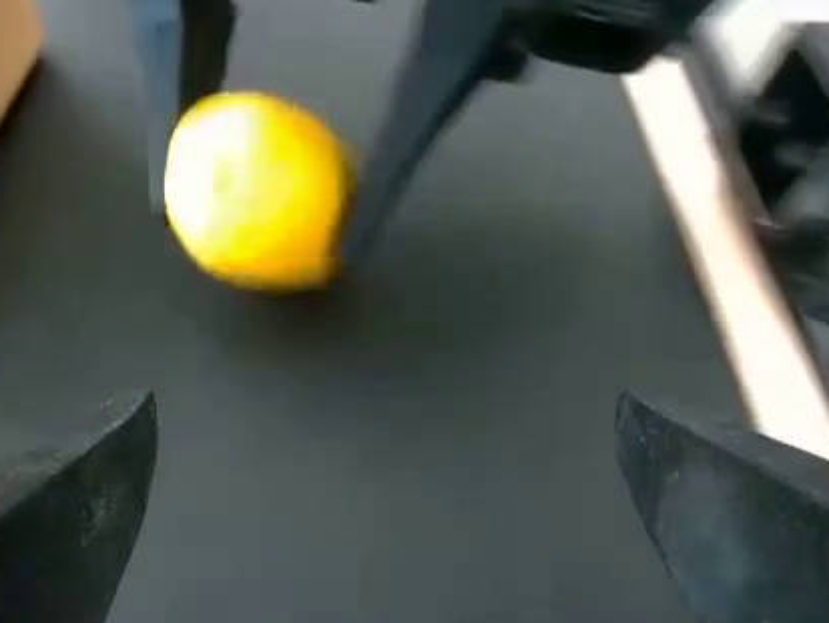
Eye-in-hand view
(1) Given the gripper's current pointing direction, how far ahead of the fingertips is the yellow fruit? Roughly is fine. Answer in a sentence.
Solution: The approach depth from the fingertips to the yellow fruit is about 2 in.
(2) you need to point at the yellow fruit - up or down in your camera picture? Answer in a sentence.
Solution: Seen from the hand camera, aiming at the yellow fruit calls for a shift up.
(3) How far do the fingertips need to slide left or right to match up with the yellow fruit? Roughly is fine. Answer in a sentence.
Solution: Centering the tool tip on the yellow fruit calls for a sideways translation of 1 in to the left.
